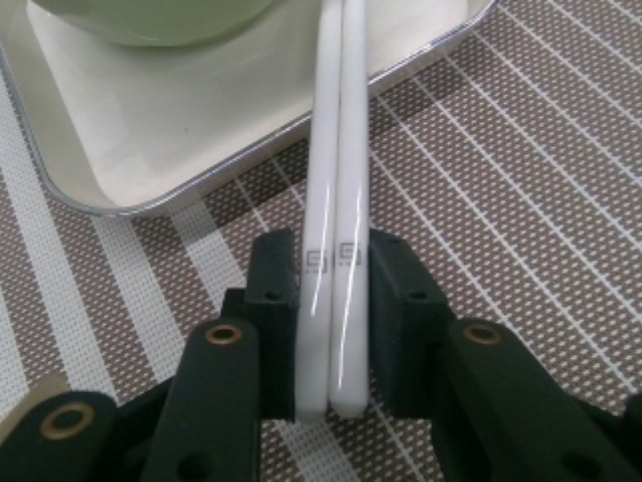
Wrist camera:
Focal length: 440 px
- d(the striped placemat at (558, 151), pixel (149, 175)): 119 millimetres.
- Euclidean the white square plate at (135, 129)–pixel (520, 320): 127 millimetres.
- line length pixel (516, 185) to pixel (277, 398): 89 millimetres.
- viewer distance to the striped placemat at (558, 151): 127 millimetres.
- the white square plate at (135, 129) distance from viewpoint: 139 millimetres.
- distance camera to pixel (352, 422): 105 millimetres.
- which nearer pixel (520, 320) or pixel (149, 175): Pixel (520, 320).
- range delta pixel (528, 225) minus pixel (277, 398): 44 millimetres.
